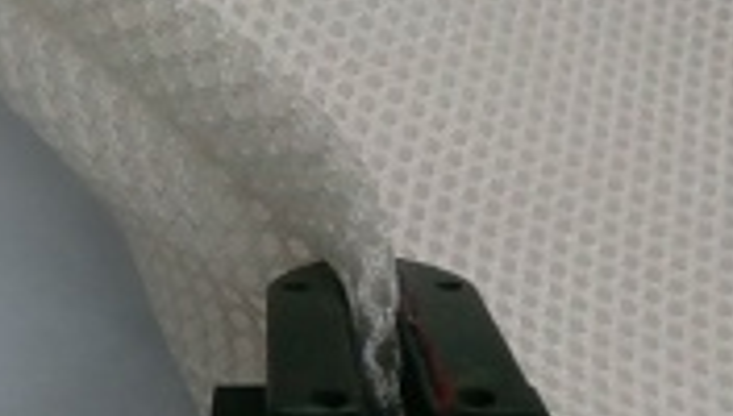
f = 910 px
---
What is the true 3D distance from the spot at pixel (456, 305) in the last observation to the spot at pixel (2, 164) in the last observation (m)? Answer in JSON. {"result_m": 0.083}
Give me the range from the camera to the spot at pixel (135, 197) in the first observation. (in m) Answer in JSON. {"result_m": 0.126}
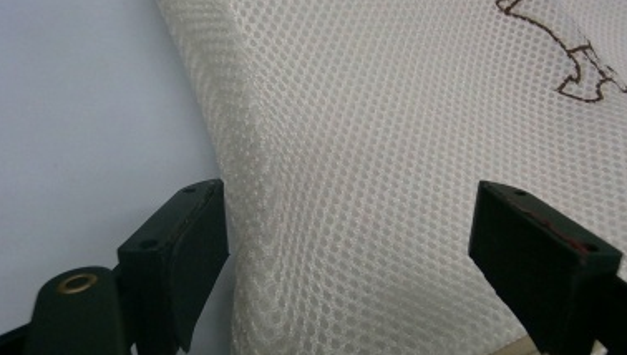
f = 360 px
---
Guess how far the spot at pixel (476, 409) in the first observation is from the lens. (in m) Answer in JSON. {"result_m": 0.080}
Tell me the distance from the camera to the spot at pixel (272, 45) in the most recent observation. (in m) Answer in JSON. {"result_m": 0.164}
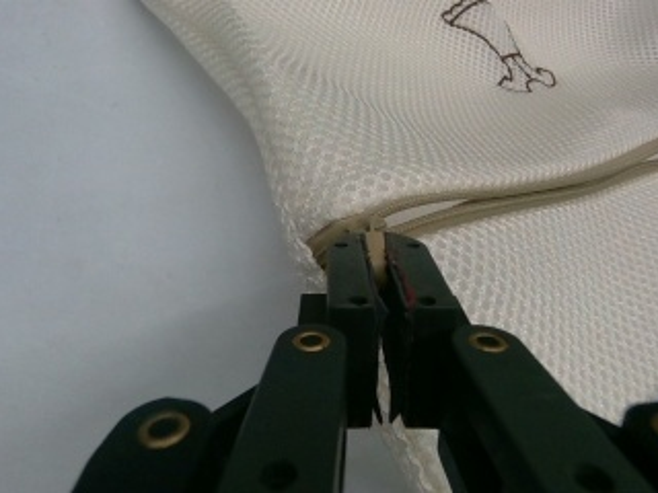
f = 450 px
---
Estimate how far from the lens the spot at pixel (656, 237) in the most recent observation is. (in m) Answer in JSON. {"result_m": 0.204}
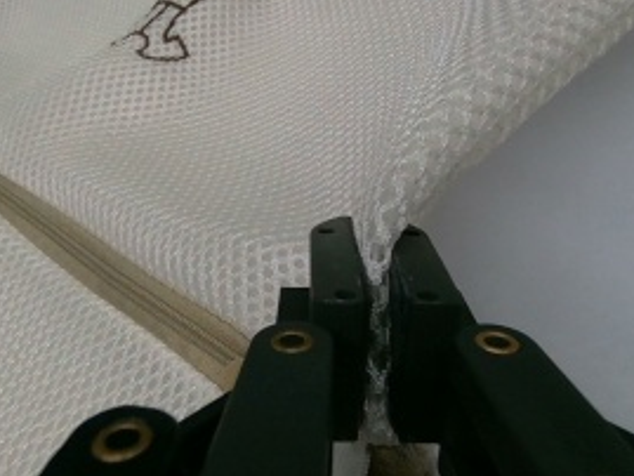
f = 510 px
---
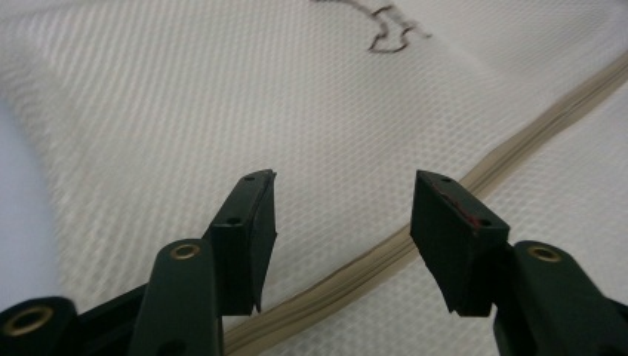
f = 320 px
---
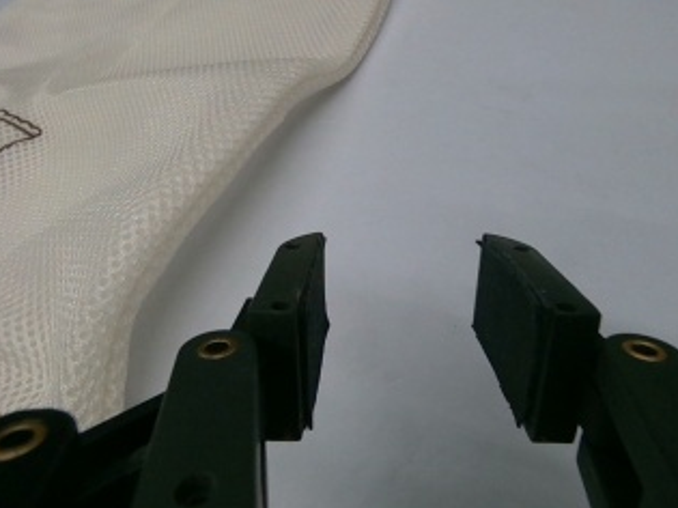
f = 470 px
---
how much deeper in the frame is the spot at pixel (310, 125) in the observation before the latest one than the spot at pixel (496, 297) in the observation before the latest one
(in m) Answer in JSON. {"result_m": 0.121}
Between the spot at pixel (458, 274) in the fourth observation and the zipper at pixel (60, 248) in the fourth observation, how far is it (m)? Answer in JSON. {"result_m": 0.138}
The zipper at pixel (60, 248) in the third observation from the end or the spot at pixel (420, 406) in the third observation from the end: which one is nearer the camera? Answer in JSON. {"result": "spot at pixel (420, 406) in the third observation from the end"}
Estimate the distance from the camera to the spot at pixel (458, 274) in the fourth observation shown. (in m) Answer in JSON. {"result_m": 0.157}
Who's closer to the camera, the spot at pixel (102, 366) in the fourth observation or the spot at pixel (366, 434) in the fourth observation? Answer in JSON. {"result": "spot at pixel (366, 434) in the fourth observation"}
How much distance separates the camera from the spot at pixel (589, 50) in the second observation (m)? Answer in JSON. {"result_m": 0.192}
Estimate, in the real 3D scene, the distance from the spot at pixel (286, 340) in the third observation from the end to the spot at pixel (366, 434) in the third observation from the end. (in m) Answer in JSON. {"result_m": 0.025}
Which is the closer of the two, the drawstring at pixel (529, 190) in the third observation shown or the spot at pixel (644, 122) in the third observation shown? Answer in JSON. {"result": "drawstring at pixel (529, 190) in the third observation shown"}
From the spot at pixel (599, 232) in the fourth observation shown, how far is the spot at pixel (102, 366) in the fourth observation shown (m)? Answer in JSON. {"result_m": 0.159}
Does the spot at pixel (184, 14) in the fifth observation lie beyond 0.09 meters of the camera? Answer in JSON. {"result": true}
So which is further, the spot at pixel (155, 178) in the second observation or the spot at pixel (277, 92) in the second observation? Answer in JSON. {"result": "spot at pixel (277, 92) in the second observation"}
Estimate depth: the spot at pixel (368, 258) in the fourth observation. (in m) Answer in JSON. {"result_m": 0.101}
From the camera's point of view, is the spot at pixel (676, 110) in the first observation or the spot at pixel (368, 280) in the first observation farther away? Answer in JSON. {"result": "spot at pixel (676, 110) in the first observation"}
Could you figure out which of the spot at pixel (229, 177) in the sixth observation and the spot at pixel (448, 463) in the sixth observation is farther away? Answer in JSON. {"result": "spot at pixel (229, 177) in the sixth observation"}
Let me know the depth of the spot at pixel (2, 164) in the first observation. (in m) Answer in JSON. {"result_m": 0.143}
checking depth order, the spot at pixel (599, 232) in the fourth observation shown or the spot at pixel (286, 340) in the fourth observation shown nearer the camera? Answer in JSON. {"result": "spot at pixel (286, 340) in the fourth observation shown"}
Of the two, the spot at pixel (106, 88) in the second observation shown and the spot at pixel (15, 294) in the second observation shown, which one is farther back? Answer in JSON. {"result": "spot at pixel (106, 88) in the second observation shown"}
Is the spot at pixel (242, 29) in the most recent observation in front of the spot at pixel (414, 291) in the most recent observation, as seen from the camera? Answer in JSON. {"result": false}
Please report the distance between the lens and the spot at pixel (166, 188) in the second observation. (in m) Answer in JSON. {"result_m": 0.127}
